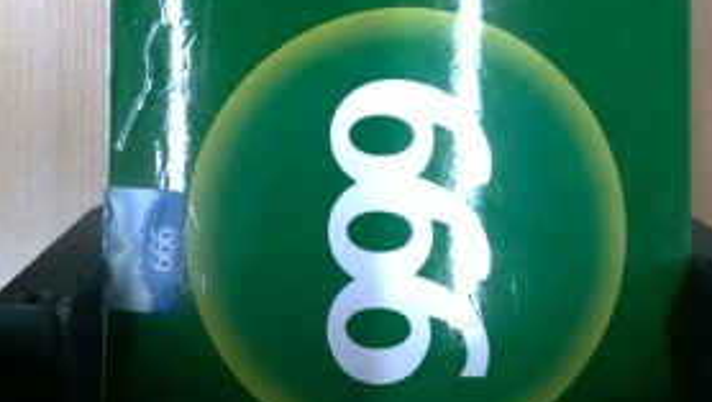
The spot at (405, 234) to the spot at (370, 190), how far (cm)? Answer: 0.7
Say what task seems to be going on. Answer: The gripper seems to be picking up or holding a package.
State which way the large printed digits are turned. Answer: The digits are turned on their side, running down the picture.
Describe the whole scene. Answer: A shiny green package with a yellow-edged circle and large white sideways digits, which look like 999 or 666, fills most of the view. A small blue and silver sticker with matching digits is on its left side. Black gripper parts flank it, and a light wood-coloured surface shows behind.
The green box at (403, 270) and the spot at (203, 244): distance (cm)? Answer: 2.6
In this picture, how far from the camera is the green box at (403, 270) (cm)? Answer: 7.4
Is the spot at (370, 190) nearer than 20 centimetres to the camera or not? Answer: Yes
